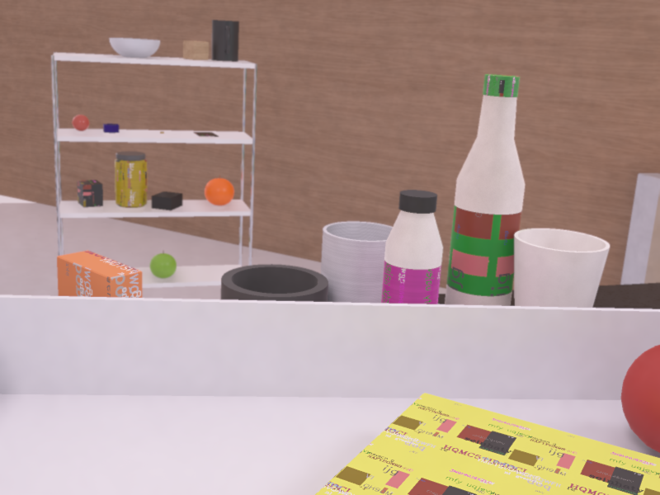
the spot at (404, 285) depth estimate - 24.9 in
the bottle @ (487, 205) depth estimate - 27.1 in
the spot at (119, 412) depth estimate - 21.4 in
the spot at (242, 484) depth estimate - 18.4 in
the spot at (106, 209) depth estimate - 82.7 in
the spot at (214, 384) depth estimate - 22.6 in
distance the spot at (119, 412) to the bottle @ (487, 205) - 13.7 in
